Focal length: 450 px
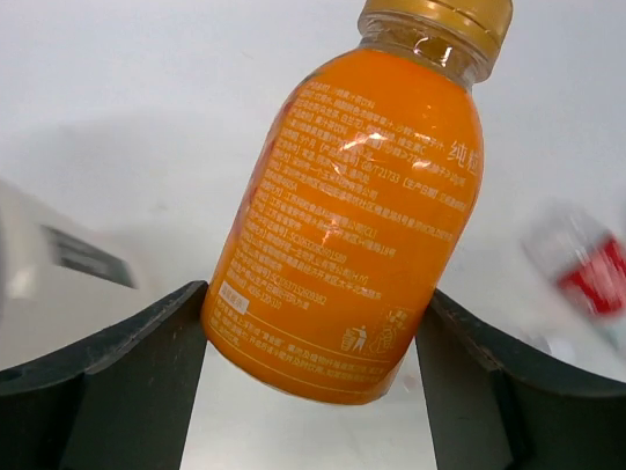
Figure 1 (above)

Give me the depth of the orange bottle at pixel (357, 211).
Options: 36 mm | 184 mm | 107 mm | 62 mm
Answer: 107 mm
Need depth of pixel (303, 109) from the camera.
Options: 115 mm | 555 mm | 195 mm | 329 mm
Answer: 115 mm
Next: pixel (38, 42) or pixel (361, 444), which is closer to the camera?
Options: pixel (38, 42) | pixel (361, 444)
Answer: pixel (361, 444)
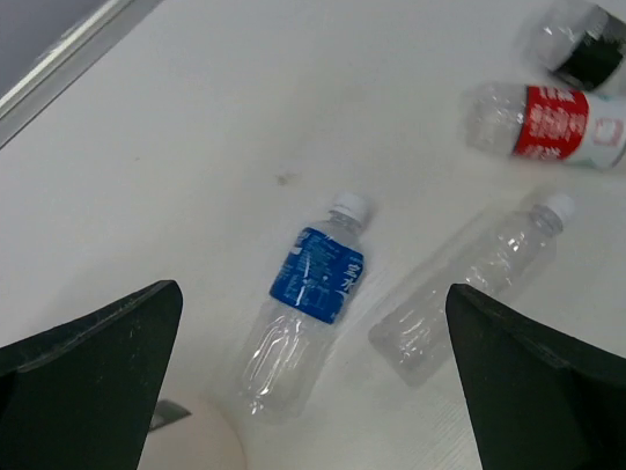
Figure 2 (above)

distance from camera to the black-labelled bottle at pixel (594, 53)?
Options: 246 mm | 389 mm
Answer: 389 mm
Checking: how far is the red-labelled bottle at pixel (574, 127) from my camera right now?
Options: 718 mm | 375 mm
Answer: 375 mm
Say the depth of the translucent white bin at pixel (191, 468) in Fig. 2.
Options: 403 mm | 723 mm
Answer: 403 mm
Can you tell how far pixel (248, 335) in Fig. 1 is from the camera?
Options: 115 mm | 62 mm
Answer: 115 mm
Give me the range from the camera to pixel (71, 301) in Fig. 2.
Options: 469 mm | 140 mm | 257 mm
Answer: 469 mm
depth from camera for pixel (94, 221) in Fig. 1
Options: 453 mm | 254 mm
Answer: 453 mm
